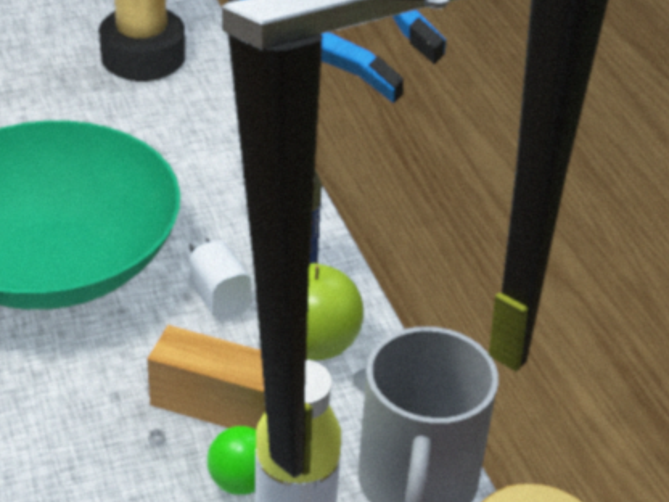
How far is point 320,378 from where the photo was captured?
68.1cm

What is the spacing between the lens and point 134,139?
954 mm

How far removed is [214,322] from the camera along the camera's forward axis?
35.26 inches

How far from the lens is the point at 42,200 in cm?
96.8

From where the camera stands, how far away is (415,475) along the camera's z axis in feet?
2.33

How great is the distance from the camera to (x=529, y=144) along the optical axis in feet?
1.16

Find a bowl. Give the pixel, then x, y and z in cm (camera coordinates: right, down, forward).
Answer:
(44, 213), at (-20.8, -2.7, 96.4)

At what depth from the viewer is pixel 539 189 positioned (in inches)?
13.98

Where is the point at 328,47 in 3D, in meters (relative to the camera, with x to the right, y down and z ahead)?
(-0.004, -0.127, 0.848)

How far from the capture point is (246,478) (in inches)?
30.09
